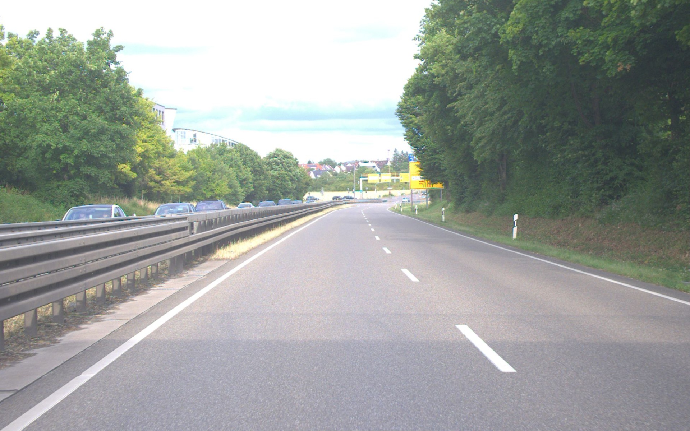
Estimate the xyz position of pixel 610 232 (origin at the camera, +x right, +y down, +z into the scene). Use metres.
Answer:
(9.57, 0.75, 44.12)

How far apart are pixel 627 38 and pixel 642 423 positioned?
989 inches

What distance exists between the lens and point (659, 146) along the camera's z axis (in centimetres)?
3978

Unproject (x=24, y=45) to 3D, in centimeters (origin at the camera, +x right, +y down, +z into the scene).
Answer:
(-2006, -1036, 7767)

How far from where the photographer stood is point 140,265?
18.0 meters

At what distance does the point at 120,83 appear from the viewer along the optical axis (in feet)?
248

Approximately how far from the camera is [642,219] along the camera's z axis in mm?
41202

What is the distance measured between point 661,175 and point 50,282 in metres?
31.1

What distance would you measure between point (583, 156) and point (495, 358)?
3712 centimetres

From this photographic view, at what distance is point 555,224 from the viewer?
183 ft

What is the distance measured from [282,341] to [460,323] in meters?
2.74

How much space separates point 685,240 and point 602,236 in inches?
404

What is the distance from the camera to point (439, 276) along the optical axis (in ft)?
78.2

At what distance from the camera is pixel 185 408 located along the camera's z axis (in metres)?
8.82

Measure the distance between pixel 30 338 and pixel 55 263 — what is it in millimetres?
874

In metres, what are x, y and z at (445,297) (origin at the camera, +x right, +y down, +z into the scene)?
(1.56, 1.30, 18.62)

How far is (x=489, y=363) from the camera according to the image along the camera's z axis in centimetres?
1136

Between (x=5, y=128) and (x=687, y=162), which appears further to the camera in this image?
(x=5, y=128)

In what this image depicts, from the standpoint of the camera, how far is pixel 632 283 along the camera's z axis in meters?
21.8

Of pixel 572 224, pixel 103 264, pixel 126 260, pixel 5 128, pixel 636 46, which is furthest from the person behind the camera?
pixel 5 128

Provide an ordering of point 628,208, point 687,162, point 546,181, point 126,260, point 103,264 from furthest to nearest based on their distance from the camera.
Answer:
point 546,181, point 628,208, point 687,162, point 126,260, point 103,264

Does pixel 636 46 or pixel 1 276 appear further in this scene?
pixel 636 46

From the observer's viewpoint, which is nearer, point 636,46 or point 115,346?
point 115,346
